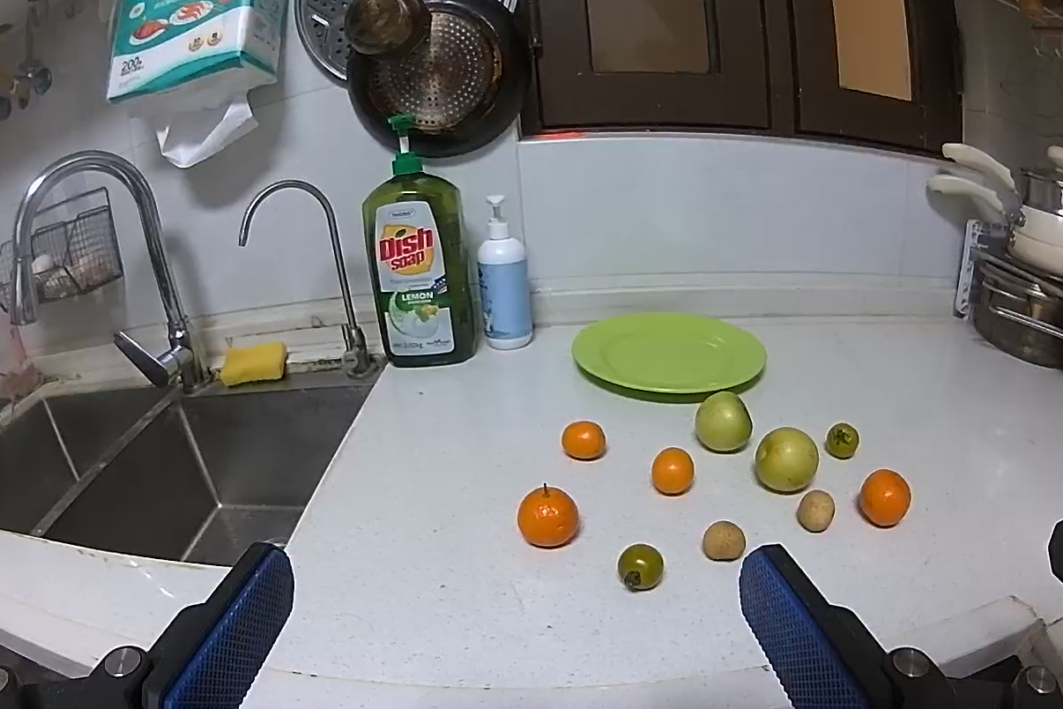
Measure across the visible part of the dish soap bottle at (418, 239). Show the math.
True span ≈ 10.9 cm
Endpoints: (367, 246), (462, 234)
Apparent span = √((462 - 367)² + (246 - 234)²) = 96 px
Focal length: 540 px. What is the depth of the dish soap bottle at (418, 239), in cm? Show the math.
Depth = focal length × true span / apparent span = 540 × 10.9 / 96 = 61.3 cm
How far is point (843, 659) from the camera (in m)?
0.065
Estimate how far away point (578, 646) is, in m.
0.283
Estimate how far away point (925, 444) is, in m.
0.408
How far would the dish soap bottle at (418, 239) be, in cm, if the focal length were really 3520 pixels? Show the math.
Depth = focal length × true span / apparent span = 3520 × 10.9 / 96 = 399.7 cm
